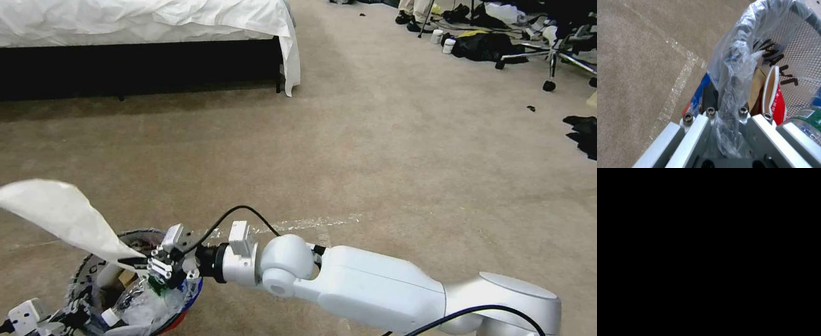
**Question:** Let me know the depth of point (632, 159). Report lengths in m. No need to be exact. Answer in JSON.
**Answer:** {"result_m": 0.34}

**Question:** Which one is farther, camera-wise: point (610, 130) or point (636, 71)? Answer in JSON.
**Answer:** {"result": "point (636, 71)"}

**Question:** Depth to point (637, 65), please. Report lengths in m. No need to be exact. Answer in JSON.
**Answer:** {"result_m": 0.47}

